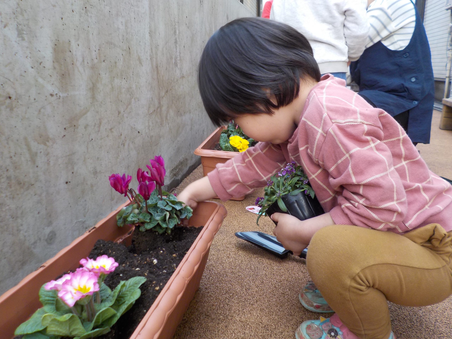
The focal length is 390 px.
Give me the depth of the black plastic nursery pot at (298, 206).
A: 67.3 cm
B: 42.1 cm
A: 67.3 cm
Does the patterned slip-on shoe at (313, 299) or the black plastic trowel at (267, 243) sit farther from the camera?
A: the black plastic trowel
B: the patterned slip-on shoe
A: the black plastic trowel
